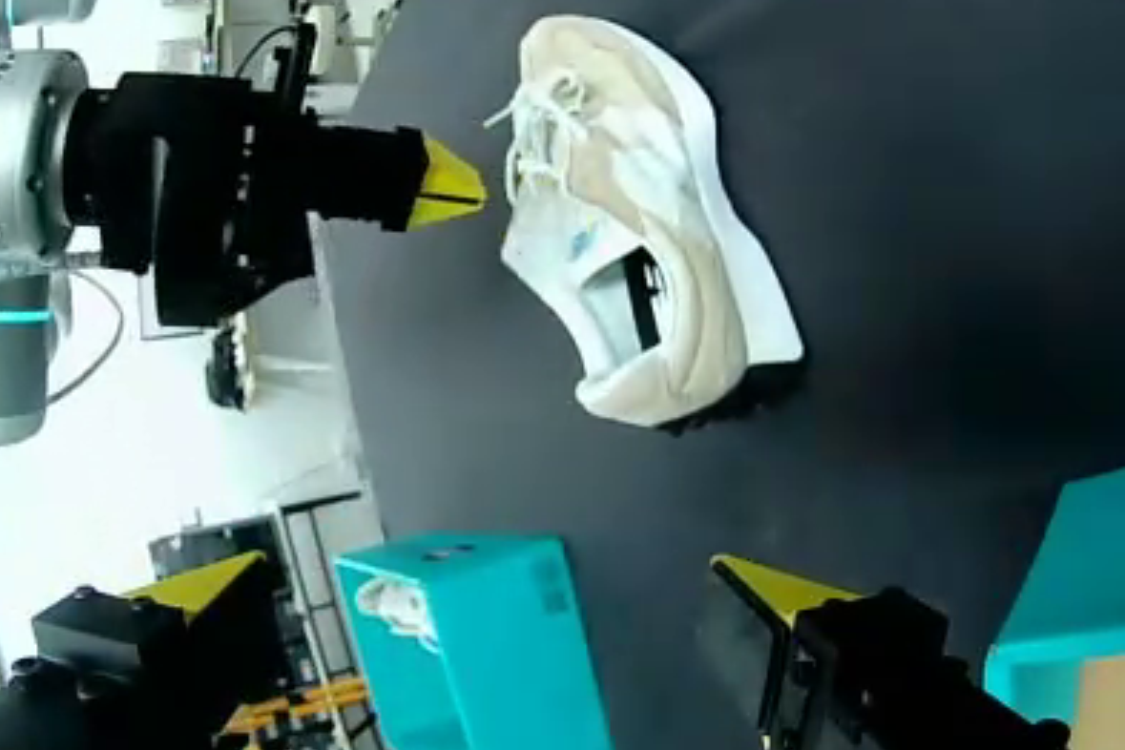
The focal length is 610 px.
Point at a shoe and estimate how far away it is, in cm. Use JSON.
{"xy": [654, 250], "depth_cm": 28.5}
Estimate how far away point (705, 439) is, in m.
0.372
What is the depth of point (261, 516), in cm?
258.3
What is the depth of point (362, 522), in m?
3.243
